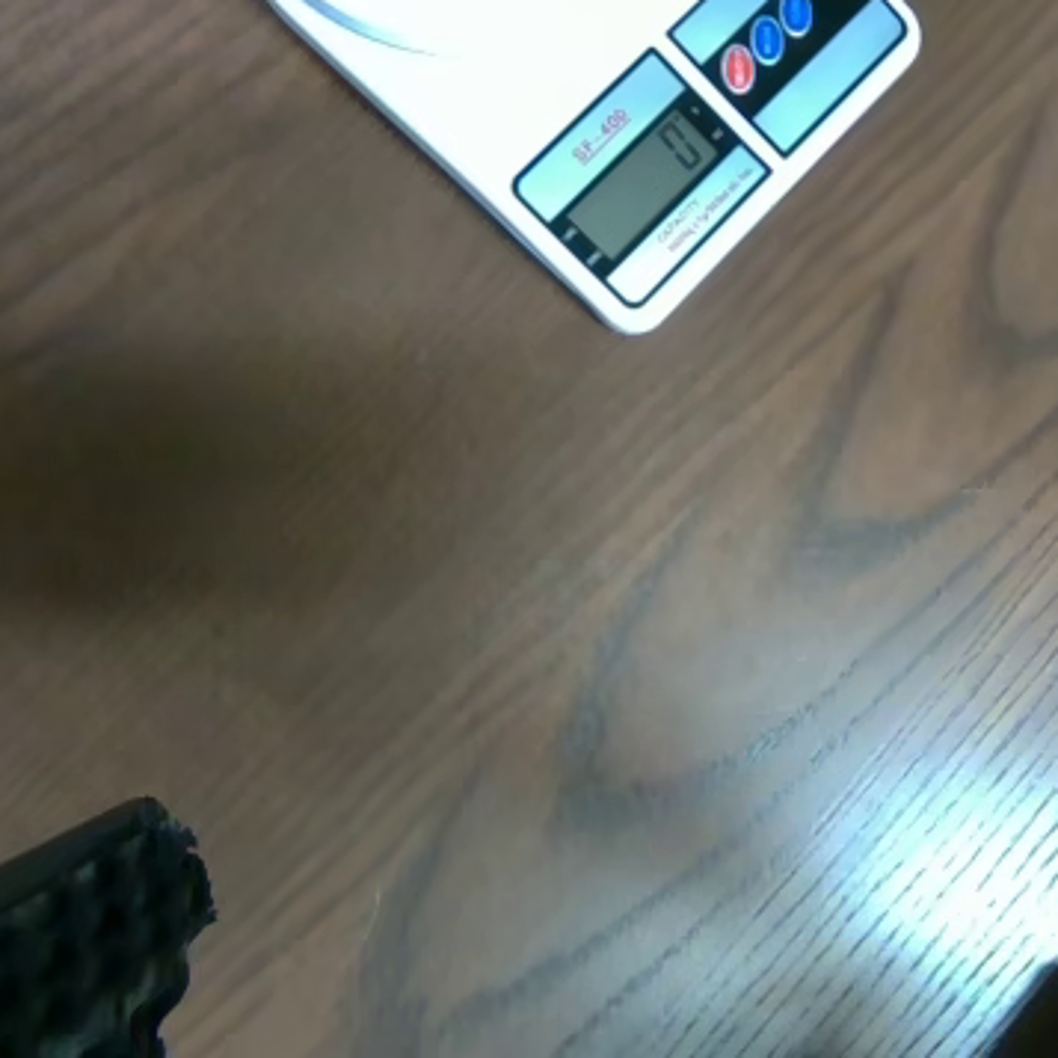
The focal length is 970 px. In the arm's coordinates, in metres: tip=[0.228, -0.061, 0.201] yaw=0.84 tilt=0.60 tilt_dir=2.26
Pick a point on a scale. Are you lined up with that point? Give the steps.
Scale: at (629, 111)
Spot straight below the gripper: (589, 722)
Gap right in the image ≈ 0.008 m
Gap up in the image ≈ 0.191 m
Image right, in the arm's axes = (cos(yaw), sin(yaw)) = (cos(0.84), sin(0.84)) = (0.667, 0.745)
Image up, in the arm's axes = (-sin(yaw), cos(yaw)) = (-0.745, 0.667)
Move = gap right * image right + gap up * image up = 0.008 * (0.667, 0.745) + 0.191 * (-0.745, 0.667) = (-0.137, 0.133) m
Target = tip + move = (0.228, -0.061) + (-0.137, 0.133) = (0.091, 0.072) m
Length of the move = sqrt((-0.137)^2 + 0.133^2) = 0.191 m
Lined up (within 0.02 m)? 0.191 >= 0.02, so no
